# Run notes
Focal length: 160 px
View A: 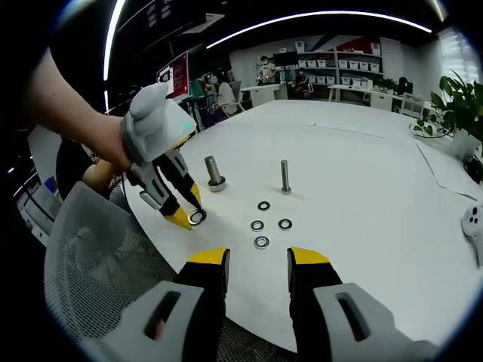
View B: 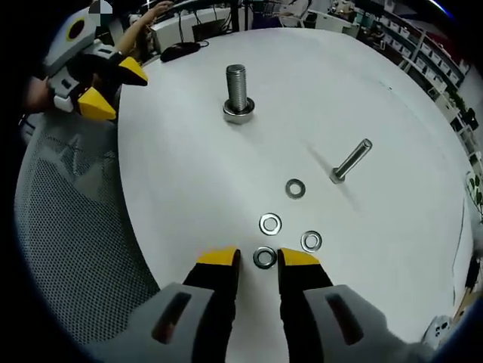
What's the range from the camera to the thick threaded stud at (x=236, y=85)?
13.6 centimeters
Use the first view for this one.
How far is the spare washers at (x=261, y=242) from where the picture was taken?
19.9 centimeters
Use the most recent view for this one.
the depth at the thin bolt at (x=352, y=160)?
11.7 centimeters
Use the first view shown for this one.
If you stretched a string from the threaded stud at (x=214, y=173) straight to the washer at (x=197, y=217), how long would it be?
8.7 centimeters
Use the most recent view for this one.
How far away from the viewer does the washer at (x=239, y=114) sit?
16.5 centimeters
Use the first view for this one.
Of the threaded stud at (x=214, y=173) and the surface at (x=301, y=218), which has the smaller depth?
the surface at (x=301, y=218)
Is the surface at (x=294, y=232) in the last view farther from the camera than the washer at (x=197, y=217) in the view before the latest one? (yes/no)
no
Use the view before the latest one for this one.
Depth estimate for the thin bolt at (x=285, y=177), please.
25.1 centimeters
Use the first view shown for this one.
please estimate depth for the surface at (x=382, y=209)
18.8 centimeters
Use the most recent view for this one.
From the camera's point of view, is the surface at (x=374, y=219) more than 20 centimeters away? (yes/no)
no
